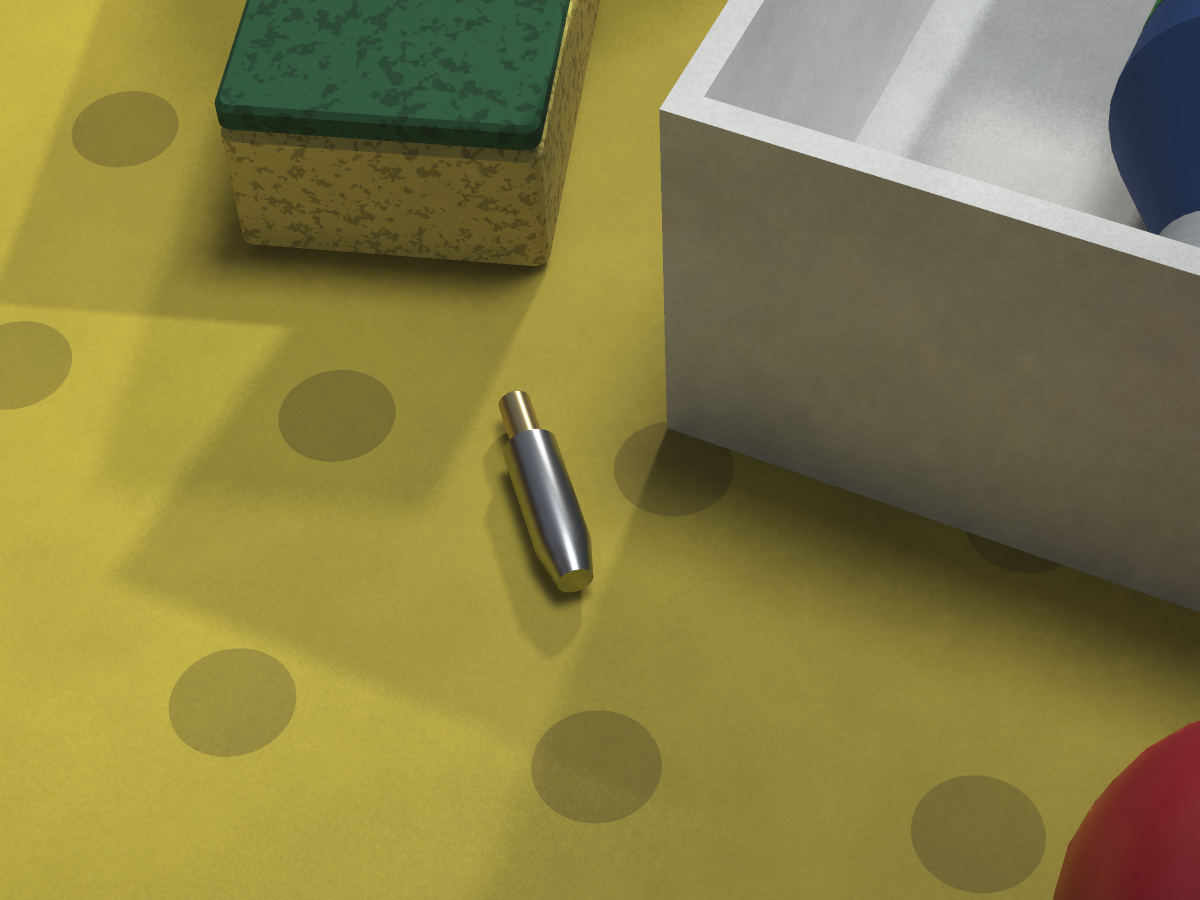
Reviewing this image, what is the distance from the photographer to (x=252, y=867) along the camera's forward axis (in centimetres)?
38.7

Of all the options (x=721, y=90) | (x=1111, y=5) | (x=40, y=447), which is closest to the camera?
(x=721, y=90)

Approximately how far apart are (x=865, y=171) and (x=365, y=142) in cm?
10.7

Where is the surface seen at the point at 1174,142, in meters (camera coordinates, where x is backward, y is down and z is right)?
(-0.408, -0.049, 0.091)

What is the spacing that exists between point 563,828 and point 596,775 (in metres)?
0.010

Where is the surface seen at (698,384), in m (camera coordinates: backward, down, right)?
(-0.422, -0.011, 0.016)

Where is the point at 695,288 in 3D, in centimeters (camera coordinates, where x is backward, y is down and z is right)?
(-40.4, -2.5, 1.5)

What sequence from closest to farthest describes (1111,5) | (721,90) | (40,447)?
(721,90) < (40,447) < (1111,5)

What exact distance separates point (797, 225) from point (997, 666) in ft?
0.256

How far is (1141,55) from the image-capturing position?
41.7cm

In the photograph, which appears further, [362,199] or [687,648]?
[362,199]

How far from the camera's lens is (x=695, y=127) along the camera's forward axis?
1.232ft

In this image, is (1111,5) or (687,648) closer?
(687,648)

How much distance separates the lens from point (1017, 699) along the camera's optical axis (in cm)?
40.0

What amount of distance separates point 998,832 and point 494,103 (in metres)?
0.147

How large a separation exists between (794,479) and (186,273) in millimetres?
117

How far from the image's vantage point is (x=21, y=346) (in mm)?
452

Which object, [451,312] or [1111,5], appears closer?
[451,312]

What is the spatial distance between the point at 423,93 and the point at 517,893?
13.8cm

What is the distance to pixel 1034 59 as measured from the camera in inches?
18.97

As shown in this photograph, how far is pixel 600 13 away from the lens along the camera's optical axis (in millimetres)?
499

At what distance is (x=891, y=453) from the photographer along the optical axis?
0.413 m

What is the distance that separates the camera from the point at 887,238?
1.230 ft
